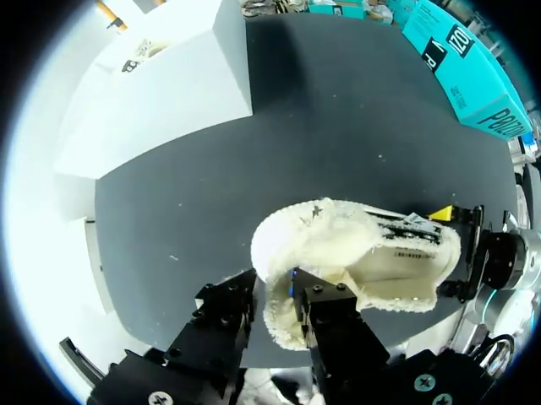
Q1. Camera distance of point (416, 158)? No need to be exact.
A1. 190 mm

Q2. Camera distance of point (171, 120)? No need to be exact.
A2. 160 mm

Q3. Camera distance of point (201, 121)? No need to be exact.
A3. 189 mm

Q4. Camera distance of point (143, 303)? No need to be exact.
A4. 231 mm

